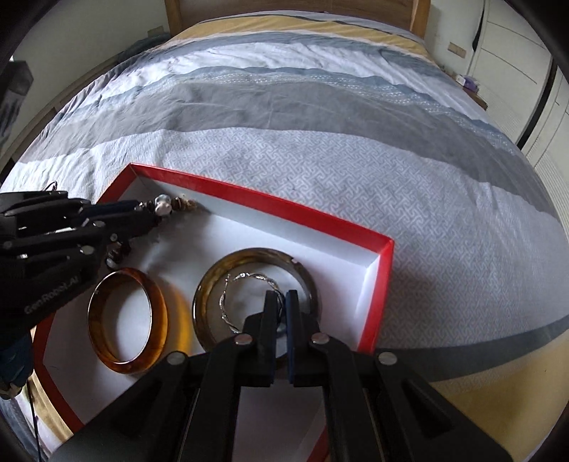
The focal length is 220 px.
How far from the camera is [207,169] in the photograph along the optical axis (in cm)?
17.4

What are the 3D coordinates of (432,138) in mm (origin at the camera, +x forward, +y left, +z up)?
(203, -189, 127)

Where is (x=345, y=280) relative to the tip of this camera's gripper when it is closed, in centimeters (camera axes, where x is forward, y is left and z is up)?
(-0.2, -3.7, 1.1)

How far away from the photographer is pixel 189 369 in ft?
0.207

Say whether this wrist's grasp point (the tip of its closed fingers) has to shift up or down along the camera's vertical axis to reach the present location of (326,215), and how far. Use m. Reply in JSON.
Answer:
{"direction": "up", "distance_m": 0.049}

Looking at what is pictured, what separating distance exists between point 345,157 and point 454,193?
115mm

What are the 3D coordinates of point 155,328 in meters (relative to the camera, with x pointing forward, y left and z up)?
(0.111, 0.078, -0.056)

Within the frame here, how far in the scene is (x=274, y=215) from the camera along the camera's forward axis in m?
0.126

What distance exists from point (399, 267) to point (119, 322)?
19.6 centimetres

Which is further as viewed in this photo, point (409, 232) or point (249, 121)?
point (249, 121)

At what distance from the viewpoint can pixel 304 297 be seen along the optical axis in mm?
123

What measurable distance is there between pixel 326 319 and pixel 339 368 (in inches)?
2.23

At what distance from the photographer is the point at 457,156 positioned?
18.9 cm

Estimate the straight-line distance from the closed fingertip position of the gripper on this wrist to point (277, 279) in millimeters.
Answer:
13

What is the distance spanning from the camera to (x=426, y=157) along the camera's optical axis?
0.593 ft

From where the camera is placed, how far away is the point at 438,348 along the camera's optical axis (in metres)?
0.100

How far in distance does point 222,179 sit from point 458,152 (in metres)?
0.285

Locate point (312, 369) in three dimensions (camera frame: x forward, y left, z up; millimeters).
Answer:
(66, -11, -46)

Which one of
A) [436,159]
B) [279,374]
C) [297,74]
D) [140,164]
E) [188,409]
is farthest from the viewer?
[297,74]

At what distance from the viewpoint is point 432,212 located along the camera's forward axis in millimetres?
146

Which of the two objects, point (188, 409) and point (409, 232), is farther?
point (409, 232)

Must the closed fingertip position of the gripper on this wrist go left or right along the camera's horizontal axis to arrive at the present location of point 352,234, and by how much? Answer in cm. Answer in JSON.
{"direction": "right", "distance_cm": 3.7}

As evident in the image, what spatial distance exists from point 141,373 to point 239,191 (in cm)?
13.4

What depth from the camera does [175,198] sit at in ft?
0.495

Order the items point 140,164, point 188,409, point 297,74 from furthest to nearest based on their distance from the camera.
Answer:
point 297,74
point 140,164
point 188,409

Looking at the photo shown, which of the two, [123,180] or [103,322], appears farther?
[123,180]

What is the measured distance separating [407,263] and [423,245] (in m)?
0.022
